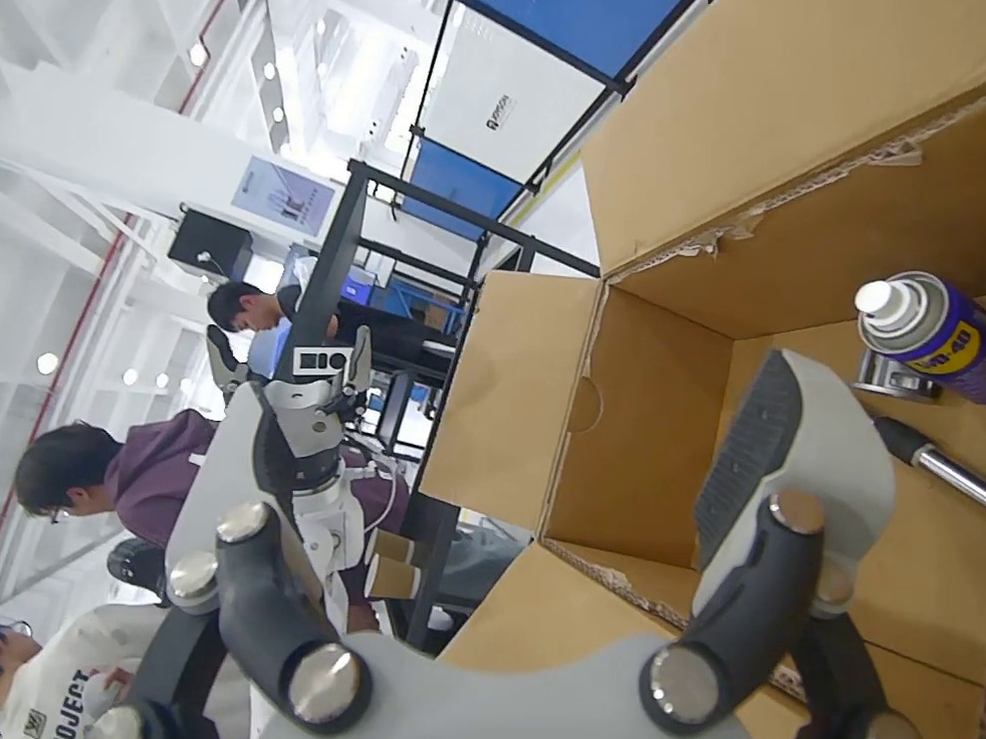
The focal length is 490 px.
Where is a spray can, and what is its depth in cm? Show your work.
Position in the image: (915, 319)
Endpoints: (925, 375), (966, 296)
Apparent span = √((966 - 925)² + (375 - 296)²) = 89 px
True span ≈ 4.3 cm
Depth = focal length × true span / apparent span = 490 × 4.3 / 89 = 23.7 cm
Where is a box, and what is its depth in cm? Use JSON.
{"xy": [856, 116], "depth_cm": 21.8}
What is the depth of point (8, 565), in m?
3.681
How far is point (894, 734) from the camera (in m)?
0.063
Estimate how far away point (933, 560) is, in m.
0.267
